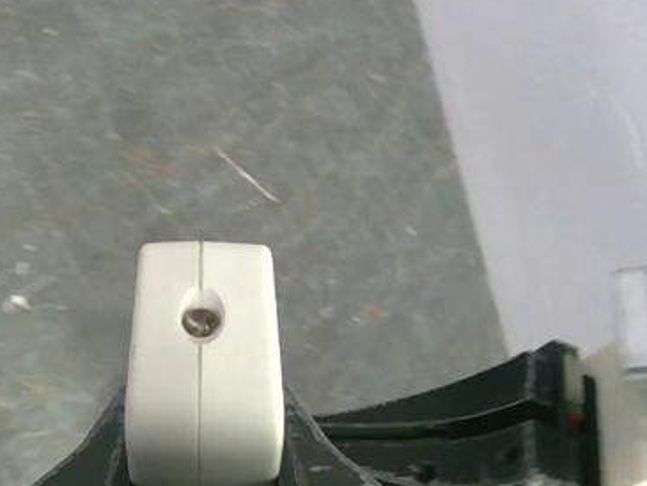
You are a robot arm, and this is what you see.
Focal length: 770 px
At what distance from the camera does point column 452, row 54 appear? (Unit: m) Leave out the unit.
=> 0.895
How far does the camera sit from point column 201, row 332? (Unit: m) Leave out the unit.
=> 0.106
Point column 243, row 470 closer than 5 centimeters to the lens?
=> no
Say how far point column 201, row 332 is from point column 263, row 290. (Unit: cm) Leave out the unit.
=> 1.1
